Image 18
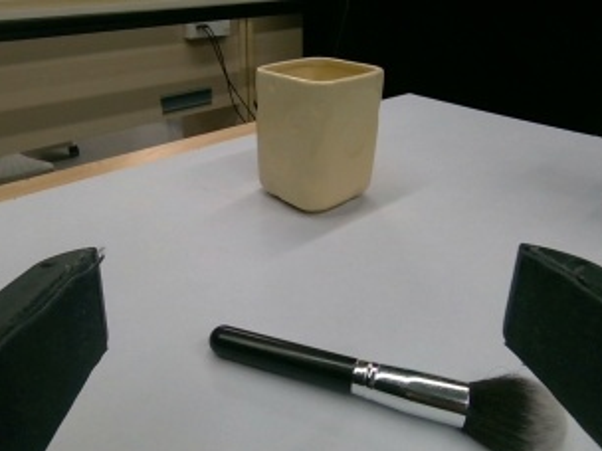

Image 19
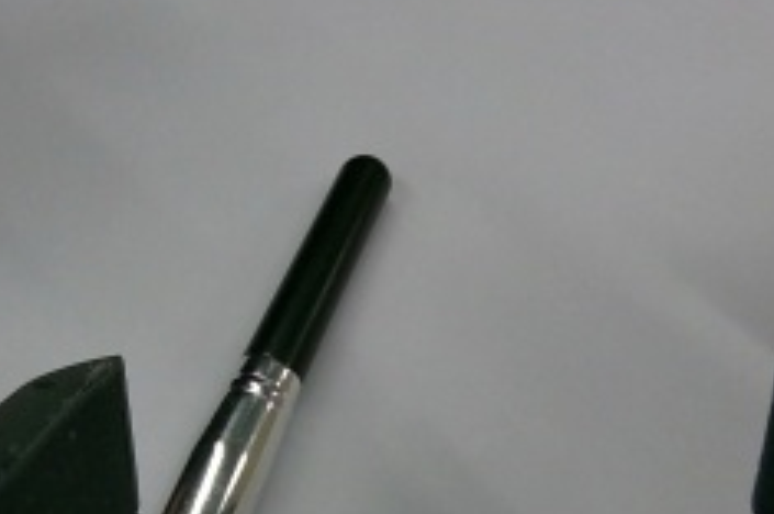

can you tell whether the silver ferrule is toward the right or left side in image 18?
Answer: Right
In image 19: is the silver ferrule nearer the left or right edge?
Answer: Left
